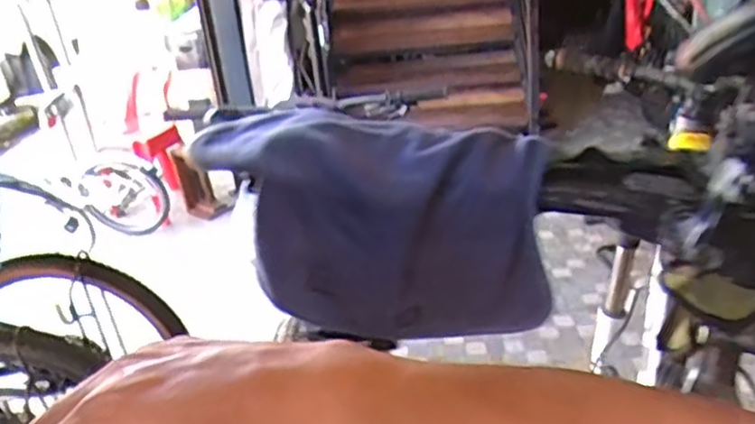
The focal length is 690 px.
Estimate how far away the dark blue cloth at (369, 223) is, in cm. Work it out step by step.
Endpoints: (189, 153), (549, 153)
Real size ≈ 26.1 cm
Size in the image = 549 - 189 = 360 px
Depth = focal length · real size / size in the image = 690 · 26.1 / 360 = 50.0 cm
